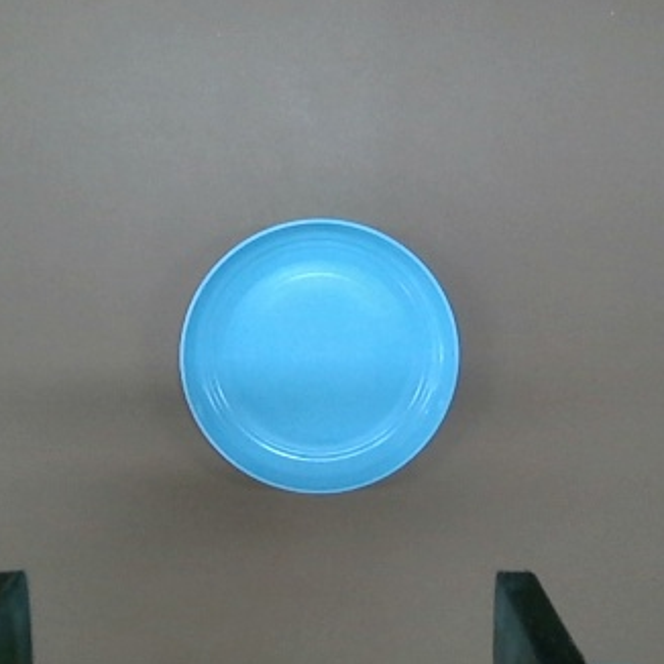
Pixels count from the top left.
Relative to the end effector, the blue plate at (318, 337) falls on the right.
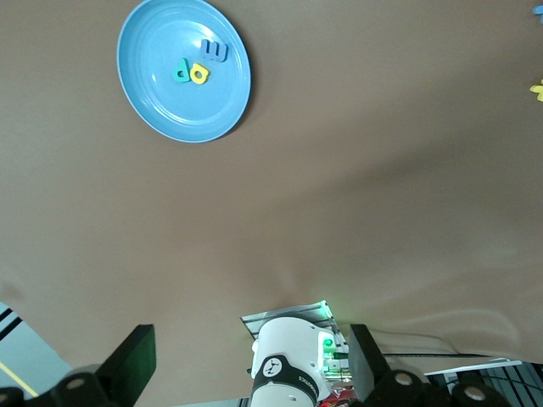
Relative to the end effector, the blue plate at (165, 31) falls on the left.
